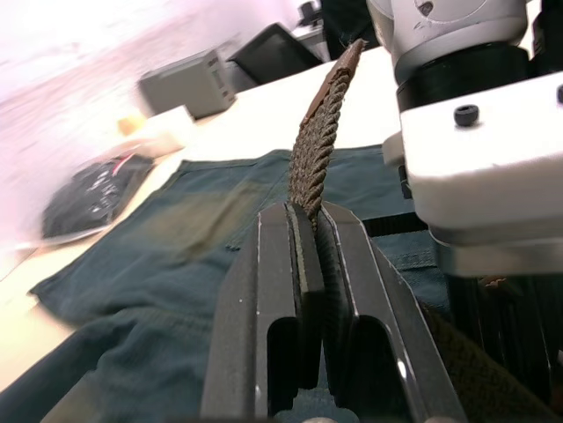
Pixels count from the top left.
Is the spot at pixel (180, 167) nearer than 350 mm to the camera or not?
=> no
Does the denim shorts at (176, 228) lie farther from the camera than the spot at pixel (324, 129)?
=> yes
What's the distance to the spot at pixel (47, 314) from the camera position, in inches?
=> about 15 in
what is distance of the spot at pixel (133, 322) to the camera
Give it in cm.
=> about 27 cm
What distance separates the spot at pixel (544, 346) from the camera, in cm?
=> about 11 cm
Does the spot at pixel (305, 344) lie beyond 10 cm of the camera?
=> no
